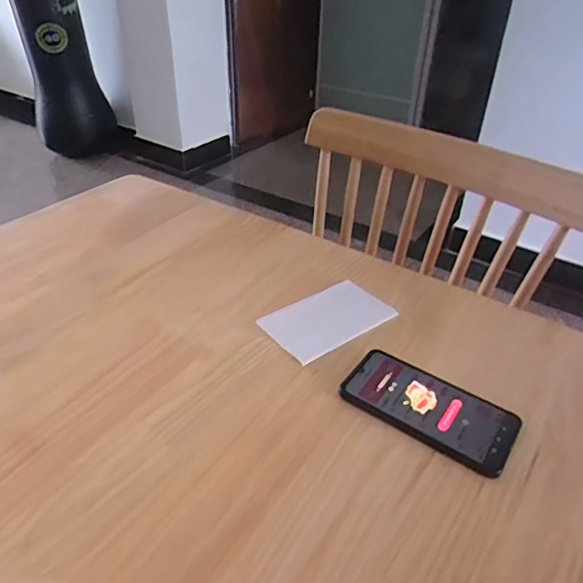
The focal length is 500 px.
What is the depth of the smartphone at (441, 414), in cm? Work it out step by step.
Edges: (350, 372), (510, 452)
Real size parallel to the image plane ≈ 16.6 cm
Size in pixels = √((510 − 350)² + (452 − 372)²) = 179 px
Depth = focal length × real size ÷ size in pixels = 500 × 16.6 ÷ 179 = 46.4 cm
